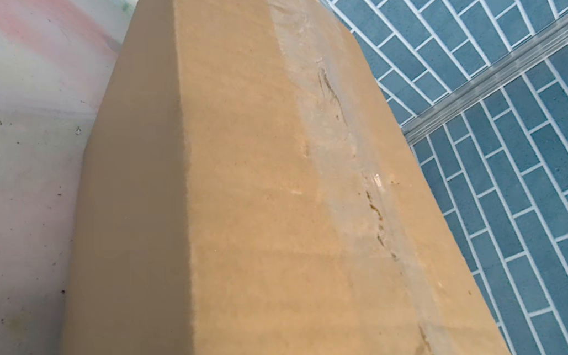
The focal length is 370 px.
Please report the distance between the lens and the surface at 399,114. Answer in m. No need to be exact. 0.84 meters
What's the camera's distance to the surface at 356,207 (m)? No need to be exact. 0.13 meters
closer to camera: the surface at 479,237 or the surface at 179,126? The surface at 179,126
